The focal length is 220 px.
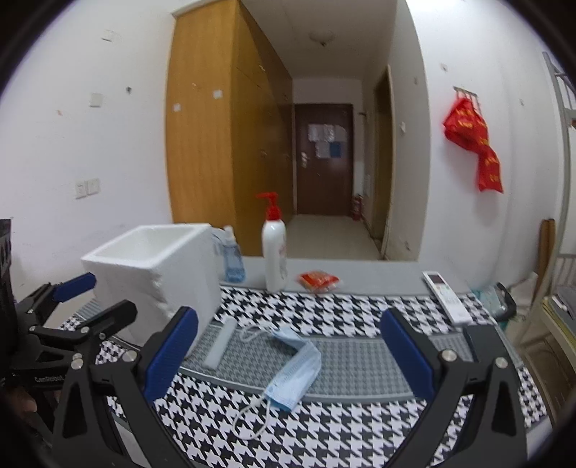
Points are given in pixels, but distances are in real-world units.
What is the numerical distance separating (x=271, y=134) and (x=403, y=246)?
1.795 metres

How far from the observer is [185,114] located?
51.05 inches

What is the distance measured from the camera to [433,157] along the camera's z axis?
3.374ft

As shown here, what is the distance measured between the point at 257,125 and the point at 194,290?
188.6 centimetres

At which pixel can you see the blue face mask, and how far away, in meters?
(293, 370), 0.244 meters

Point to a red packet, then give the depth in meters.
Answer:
(318,280), 0.451 meters

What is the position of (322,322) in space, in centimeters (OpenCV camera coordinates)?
(5.8, 13.4, 36.2)

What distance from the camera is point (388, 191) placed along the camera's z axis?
2.526 metres

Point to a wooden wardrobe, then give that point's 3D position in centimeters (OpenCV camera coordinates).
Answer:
[215,144], at (-50.1, -69.6, 135.4)

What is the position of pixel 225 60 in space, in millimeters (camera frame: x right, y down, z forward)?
(-442, -1297, 1100)

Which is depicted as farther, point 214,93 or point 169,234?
point 214,93

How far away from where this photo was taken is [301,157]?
12.034 feet

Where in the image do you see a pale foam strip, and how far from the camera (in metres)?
[220, 343], 0.304 metres

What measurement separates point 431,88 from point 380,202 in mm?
1835

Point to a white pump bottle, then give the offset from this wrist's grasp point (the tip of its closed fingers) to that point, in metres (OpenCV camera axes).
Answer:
(274, 252), offset (-0.028, -0.023, 0.287)

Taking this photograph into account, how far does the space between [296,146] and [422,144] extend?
110.08 inches

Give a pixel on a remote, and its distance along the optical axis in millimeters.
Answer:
[446, 297], 356 millimeters

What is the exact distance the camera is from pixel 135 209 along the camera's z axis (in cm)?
121.2

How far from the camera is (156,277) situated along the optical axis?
8.77 inches

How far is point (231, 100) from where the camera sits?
1.235 m

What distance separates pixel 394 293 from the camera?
0.423 meters

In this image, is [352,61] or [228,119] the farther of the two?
[352,61]

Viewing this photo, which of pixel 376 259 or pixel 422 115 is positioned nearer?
pixel 422 115
